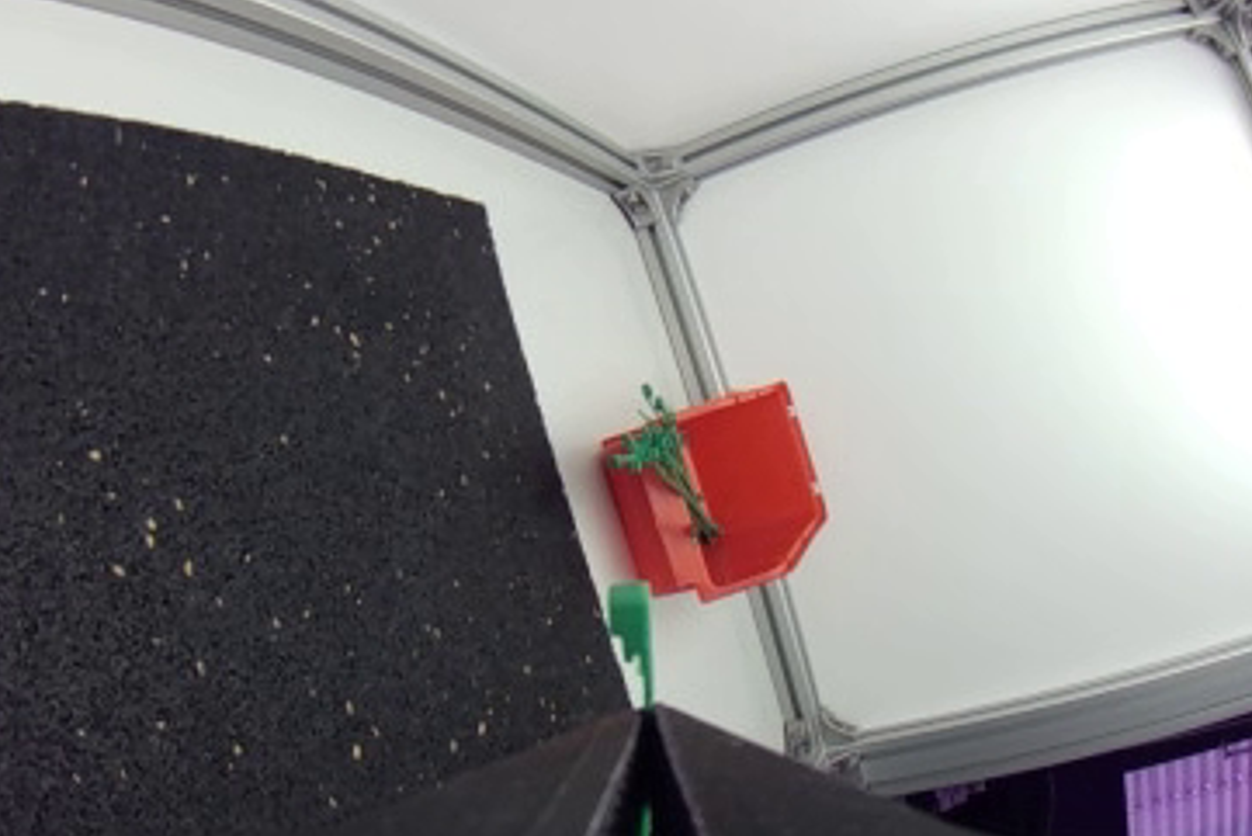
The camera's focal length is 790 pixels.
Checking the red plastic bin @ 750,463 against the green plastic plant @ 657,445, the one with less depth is the green plastic plant.
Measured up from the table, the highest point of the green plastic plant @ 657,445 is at 0.083 m.
